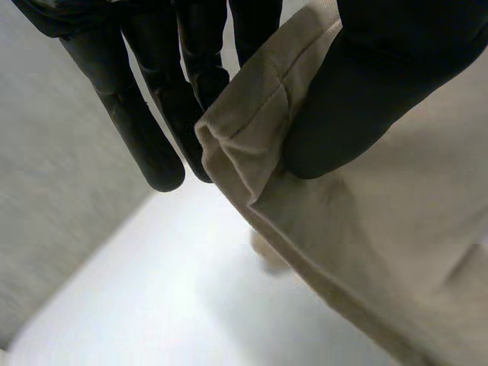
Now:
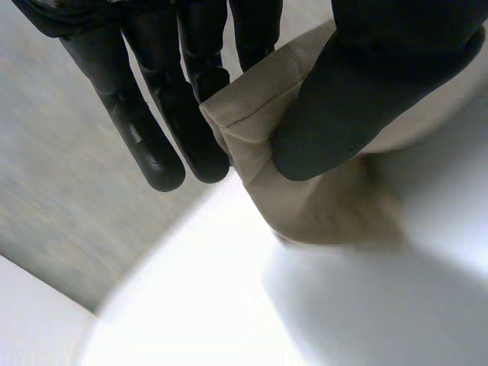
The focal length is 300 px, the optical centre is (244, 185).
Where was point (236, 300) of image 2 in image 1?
[162, 310]
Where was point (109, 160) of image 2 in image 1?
[26, 202]
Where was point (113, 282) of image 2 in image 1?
[26, 316]
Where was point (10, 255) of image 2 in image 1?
out of view
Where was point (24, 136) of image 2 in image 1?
out of view
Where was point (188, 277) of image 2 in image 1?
[117, 300]
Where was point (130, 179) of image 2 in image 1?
[48, 218]
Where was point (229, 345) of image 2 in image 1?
[161, 339]
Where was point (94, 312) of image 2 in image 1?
[4, 349]
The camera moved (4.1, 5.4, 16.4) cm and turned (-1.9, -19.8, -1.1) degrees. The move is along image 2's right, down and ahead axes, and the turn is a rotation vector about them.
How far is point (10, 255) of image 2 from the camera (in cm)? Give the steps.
Same point in image 1: out of view, so can't triangulate
Estimated depth ~ 56.5 cm
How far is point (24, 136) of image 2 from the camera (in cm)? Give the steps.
Same point in image 1: out of view, so can't triangulate
Estimated depth ~ 52.9 cm
